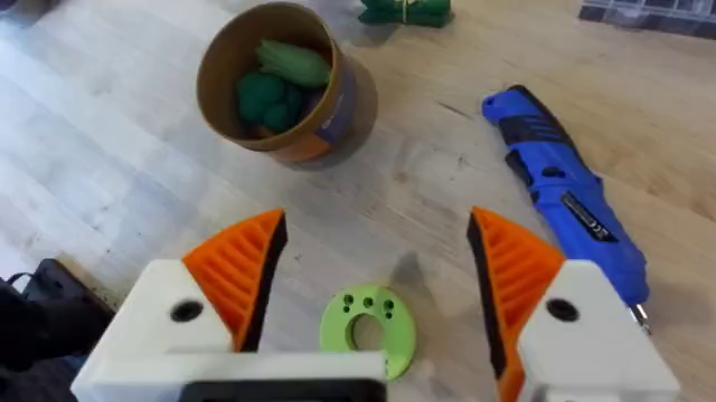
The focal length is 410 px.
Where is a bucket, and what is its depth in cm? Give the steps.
Location: (276, 21)
Opposite edges: (206, 53), (354, 104)
Apparent size = sqrt((354 - 206)^2 + (104 - 53)^2) = 157 px
Actual size: about 14.8 cm
Distance = focal length * actual size / apparent size = 410 * 14.8 / 157 = 38.6 cm
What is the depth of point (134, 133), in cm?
51.9
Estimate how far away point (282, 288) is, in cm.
41.8
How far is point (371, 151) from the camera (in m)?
0.421
